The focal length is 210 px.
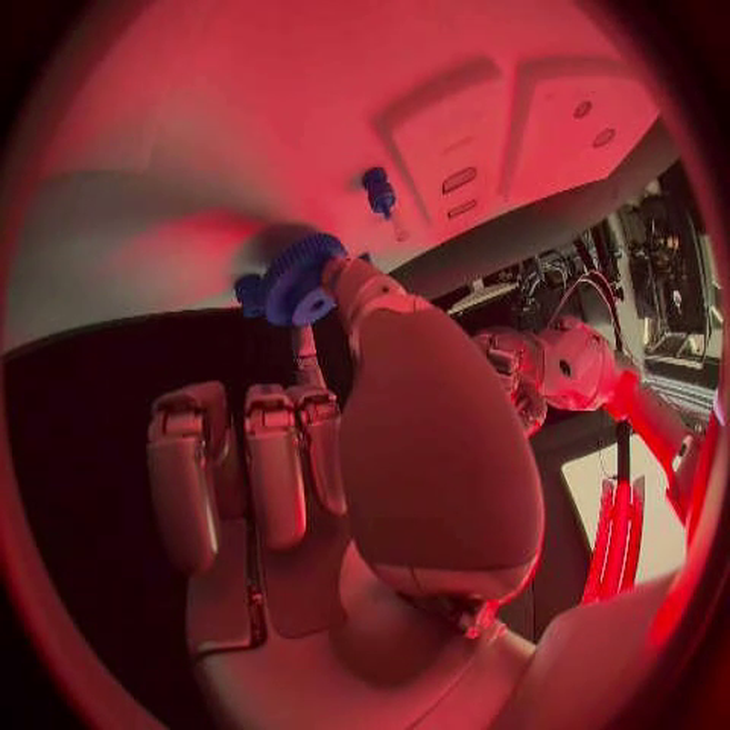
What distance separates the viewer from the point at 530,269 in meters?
1.001

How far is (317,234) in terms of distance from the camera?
11.6cm

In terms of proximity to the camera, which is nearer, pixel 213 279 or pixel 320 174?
pixel 320 174

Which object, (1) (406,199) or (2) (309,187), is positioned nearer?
(2) (309,187)

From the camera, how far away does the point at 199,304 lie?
13.0 cm

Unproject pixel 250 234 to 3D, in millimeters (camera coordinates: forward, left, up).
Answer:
(95, 60, 57)

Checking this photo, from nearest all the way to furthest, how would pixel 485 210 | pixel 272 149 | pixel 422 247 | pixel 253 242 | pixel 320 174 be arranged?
1. pixel 272 149
2. pixel 320 174
3. pixel 253 242
4. pixel 485 210
5. pixel 422 247

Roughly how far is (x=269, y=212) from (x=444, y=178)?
0.315ft

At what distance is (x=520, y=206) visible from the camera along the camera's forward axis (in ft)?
0.466

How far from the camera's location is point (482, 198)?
0.121 m

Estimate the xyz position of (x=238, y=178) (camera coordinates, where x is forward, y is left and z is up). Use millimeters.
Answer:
(60, 48, 59)

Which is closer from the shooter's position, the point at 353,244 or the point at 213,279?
the point at 213,279

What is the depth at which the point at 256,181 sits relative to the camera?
0.217ft

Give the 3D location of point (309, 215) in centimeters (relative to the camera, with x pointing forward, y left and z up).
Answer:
(10.2, 2.8, 6.7)

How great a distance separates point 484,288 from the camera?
127.7 centimetres

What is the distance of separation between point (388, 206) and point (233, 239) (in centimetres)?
8.3

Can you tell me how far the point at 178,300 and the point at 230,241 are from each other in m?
0.064

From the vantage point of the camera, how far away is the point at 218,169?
5.2 centimetres

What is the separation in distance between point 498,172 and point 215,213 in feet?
0.532

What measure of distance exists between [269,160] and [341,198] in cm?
4.7

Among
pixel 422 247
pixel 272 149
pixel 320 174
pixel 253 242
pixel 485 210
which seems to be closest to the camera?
pixel 272 149

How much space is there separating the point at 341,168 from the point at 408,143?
1.24 inches

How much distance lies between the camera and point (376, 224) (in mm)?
135
